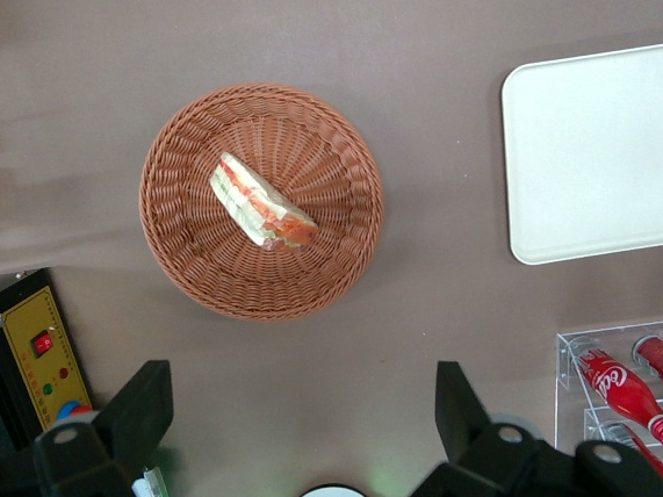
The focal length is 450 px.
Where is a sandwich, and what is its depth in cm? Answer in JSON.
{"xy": [261, 203], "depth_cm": 49.0}
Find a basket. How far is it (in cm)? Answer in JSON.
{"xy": [188, 253], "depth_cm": 59.1}
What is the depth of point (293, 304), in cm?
58.4
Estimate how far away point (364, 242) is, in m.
0.567
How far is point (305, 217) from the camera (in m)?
0.509
